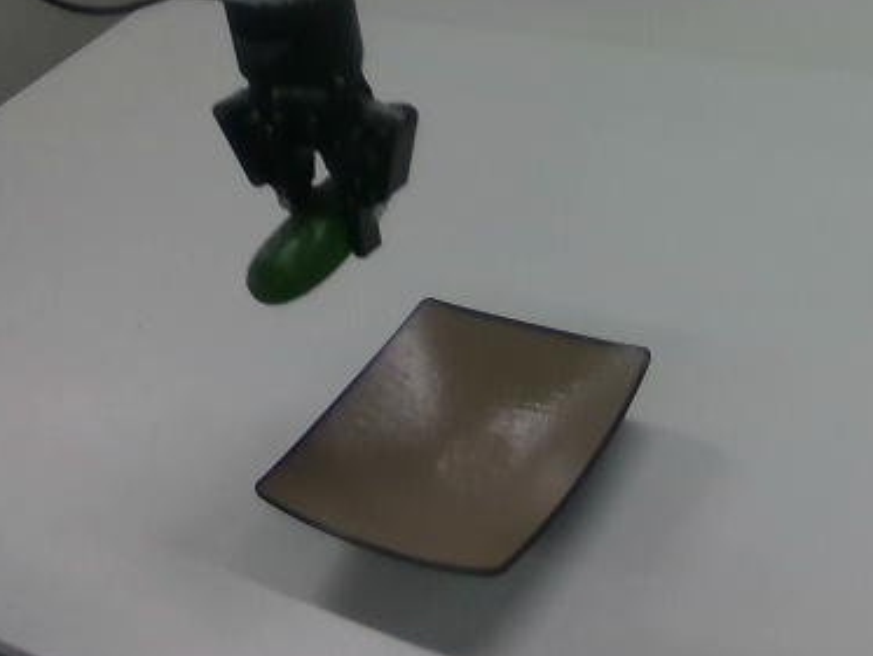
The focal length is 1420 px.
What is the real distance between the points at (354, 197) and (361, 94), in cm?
6.6
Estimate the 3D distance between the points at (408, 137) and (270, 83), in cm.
8.8
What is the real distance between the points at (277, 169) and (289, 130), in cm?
3.5
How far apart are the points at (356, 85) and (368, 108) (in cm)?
1.6
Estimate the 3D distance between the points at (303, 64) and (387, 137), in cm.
6.5
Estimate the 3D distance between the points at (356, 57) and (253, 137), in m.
0.101
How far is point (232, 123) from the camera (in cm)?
88.9
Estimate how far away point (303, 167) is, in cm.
90.7
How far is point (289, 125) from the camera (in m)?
0.868
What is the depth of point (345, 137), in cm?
85.8
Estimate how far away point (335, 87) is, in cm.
84.3
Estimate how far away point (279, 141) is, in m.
0.872
